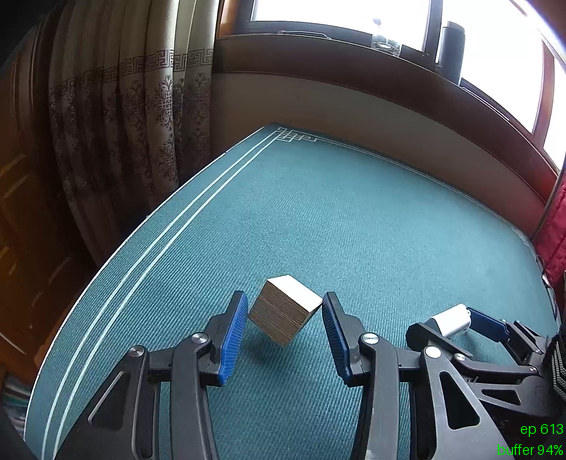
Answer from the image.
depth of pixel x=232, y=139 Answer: 55.5 centimetres.
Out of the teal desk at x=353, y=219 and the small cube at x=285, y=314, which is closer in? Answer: The small cube.
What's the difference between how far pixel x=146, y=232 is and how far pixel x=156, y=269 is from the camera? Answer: 2.4 centimetres.
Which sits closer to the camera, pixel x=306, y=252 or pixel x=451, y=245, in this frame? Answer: Pixel x=306, y=252.
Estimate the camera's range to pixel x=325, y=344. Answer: 13.4 centimetres.
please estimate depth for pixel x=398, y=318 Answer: 15.2 centimetres.
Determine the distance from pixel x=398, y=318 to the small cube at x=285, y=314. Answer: 10.3 centimetres.
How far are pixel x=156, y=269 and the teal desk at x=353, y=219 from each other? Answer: 20.2 centimetres.
